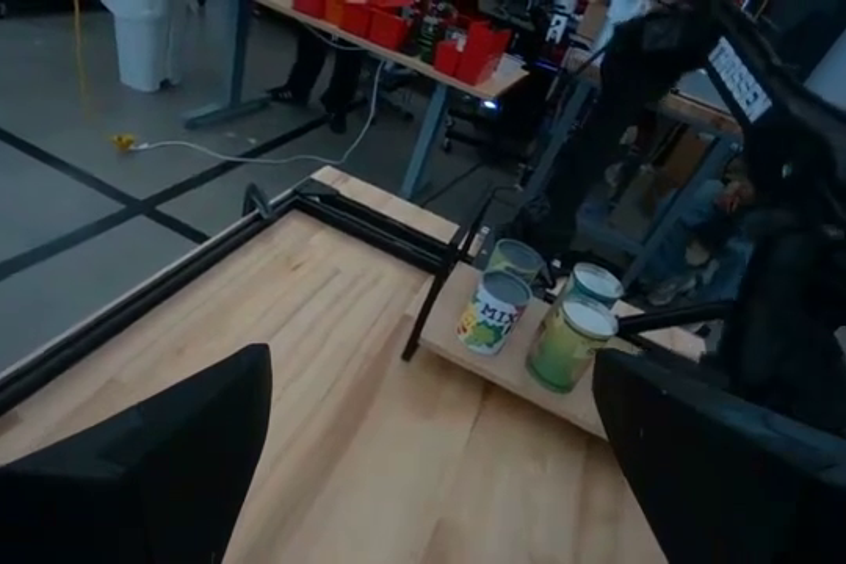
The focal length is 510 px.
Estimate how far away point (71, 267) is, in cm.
177.9
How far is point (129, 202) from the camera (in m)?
2.154
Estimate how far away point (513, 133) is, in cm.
353.0
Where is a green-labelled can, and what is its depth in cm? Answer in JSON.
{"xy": [580, 323], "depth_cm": 56.7}
